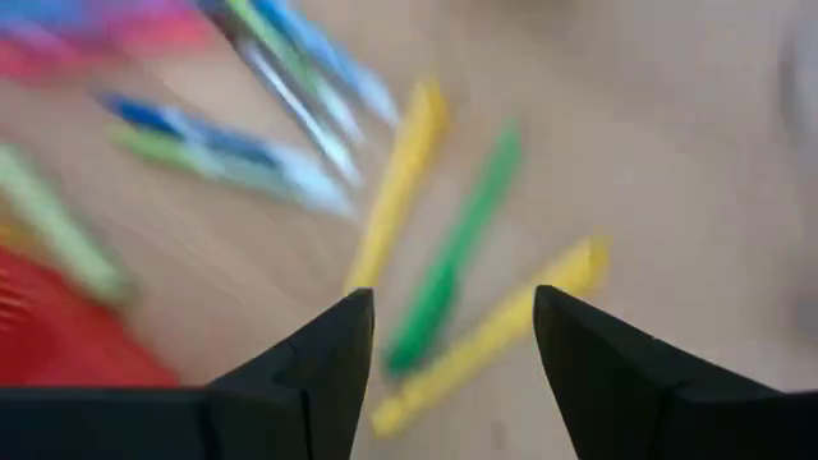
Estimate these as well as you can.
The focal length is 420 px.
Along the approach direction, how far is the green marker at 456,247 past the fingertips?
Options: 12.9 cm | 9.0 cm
9.0 cm

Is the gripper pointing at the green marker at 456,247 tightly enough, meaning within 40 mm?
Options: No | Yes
Yes

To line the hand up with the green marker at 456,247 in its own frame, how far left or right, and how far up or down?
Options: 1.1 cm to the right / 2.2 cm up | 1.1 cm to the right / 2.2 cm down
1.1 cm to the right / 2.2 cm down

